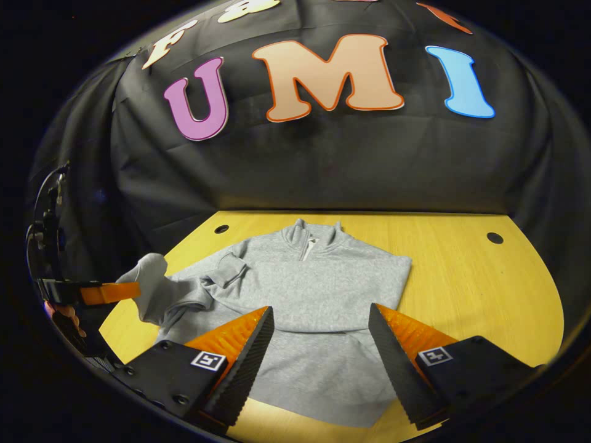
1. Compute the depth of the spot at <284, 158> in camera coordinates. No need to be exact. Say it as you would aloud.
five hundred forty-seven millimetres
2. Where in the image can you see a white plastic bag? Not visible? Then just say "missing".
missing
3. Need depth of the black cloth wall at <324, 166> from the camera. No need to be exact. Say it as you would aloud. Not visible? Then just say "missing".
five hundred twenty-eight millimetres
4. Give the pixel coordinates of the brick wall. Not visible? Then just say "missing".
missing
